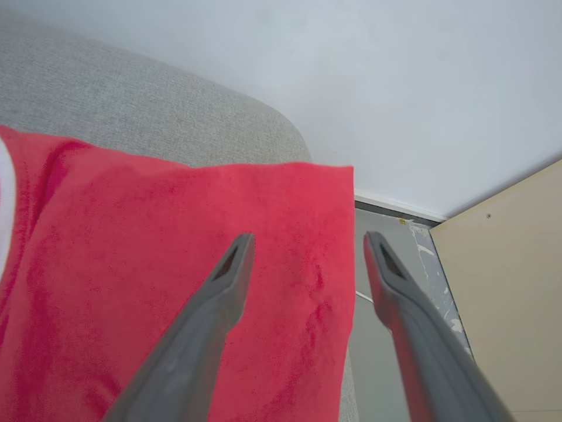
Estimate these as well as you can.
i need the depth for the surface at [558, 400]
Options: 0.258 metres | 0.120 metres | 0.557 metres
0.557 metres

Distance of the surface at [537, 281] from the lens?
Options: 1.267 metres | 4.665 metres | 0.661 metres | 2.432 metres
0.661 metres

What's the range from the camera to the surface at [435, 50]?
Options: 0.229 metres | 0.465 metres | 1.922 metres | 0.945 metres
0.465 metres

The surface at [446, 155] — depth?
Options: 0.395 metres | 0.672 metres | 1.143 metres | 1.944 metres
0.672 metres

